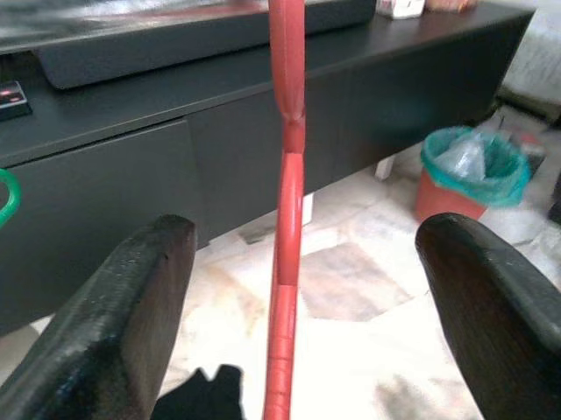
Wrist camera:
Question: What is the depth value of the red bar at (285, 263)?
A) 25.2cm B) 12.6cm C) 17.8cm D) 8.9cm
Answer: B)

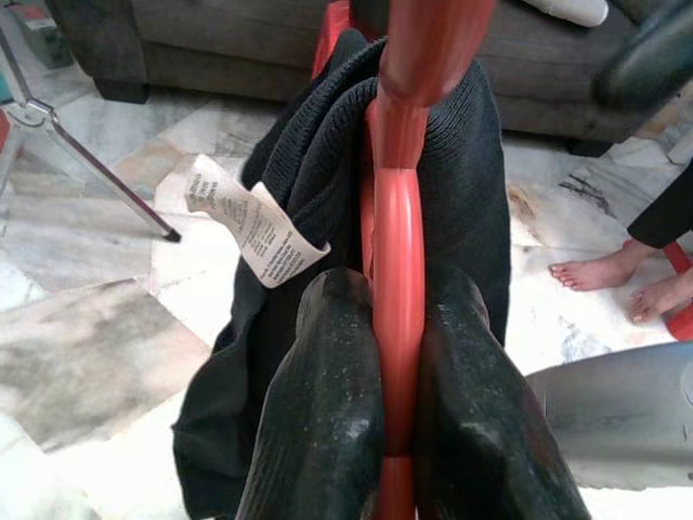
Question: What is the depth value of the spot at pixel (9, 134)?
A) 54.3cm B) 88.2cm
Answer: B)

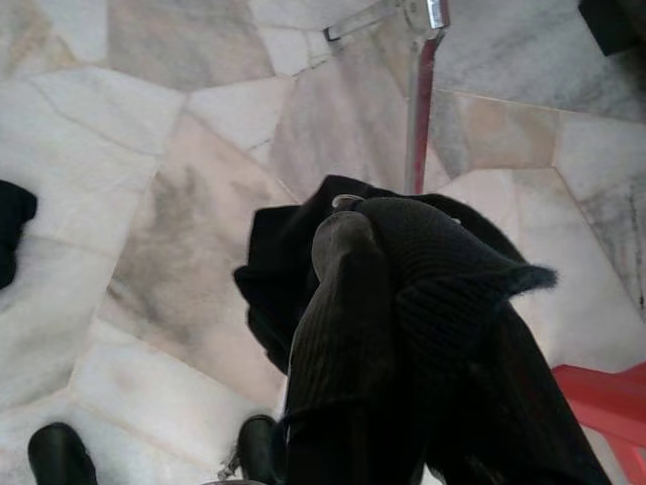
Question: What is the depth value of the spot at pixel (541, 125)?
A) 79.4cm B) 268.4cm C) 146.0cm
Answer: A)

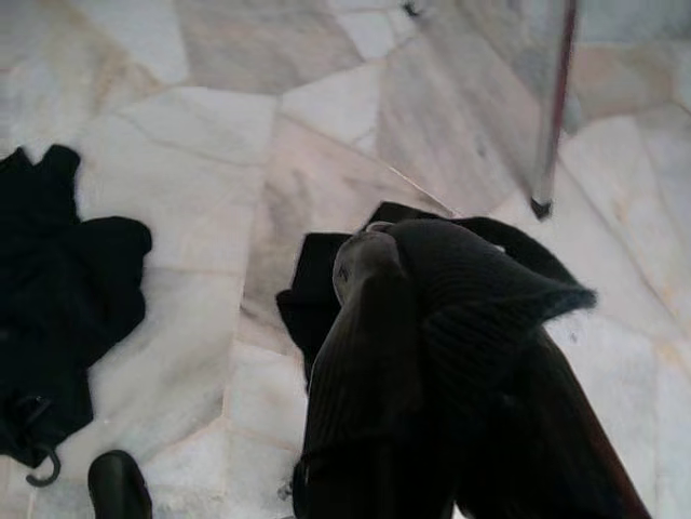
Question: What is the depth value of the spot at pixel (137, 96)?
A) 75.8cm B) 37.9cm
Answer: A)

